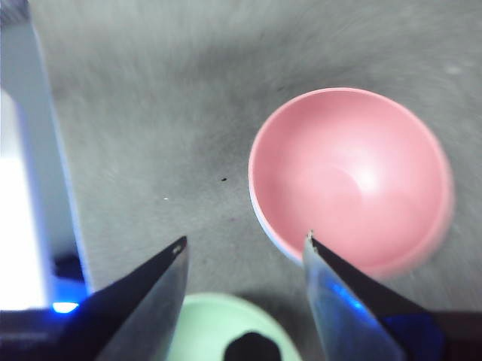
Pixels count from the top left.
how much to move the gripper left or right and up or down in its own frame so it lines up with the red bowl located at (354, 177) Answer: right 10.6 centimeters and down 4.6 centimeters
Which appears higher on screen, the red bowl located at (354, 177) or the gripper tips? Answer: the red bowl located at (354, 177)
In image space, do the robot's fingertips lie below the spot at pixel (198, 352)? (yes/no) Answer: no
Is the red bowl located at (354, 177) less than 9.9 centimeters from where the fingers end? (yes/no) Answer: no
